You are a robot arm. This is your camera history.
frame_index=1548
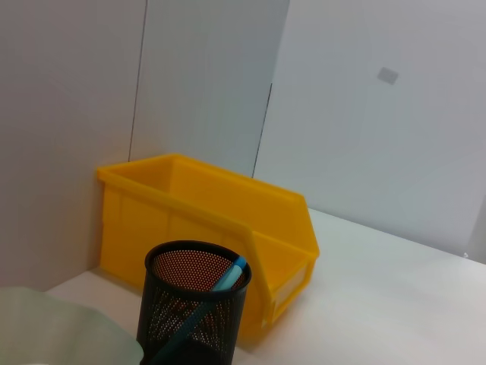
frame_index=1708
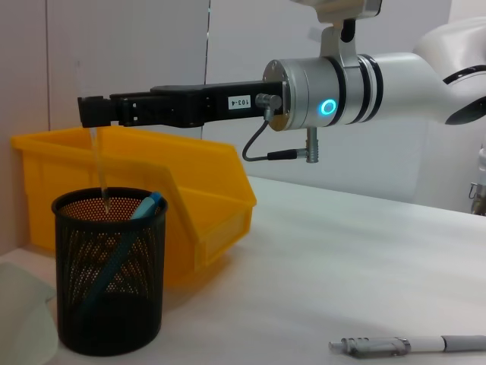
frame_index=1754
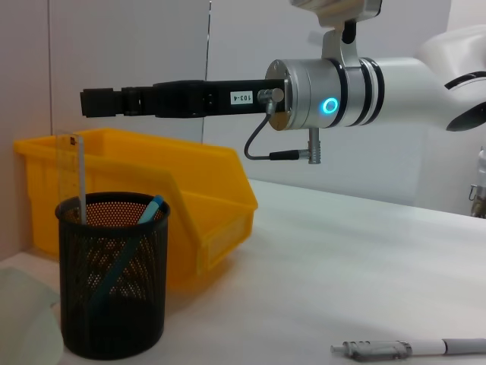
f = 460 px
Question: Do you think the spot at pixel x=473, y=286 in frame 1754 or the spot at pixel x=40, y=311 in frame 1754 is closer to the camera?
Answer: spot at pixel x=40, y=311 in frame 1754

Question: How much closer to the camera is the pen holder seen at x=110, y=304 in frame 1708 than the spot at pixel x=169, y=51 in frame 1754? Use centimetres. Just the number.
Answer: 40

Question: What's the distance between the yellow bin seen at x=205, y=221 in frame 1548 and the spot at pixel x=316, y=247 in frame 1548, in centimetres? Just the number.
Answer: 16

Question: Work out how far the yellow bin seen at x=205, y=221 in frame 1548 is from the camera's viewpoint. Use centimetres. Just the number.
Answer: 43

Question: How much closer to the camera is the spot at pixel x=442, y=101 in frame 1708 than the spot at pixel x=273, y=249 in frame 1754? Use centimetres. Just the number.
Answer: 18

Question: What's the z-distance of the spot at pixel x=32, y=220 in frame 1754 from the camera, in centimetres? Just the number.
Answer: 51

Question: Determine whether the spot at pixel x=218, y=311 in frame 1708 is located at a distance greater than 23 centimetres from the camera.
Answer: yes

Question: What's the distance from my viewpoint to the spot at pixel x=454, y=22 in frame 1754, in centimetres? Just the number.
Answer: 226

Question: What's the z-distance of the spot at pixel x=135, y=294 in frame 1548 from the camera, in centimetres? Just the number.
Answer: 50

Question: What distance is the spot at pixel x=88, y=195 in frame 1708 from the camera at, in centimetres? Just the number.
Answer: 37

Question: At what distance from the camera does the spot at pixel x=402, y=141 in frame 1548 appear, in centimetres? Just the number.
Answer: 80

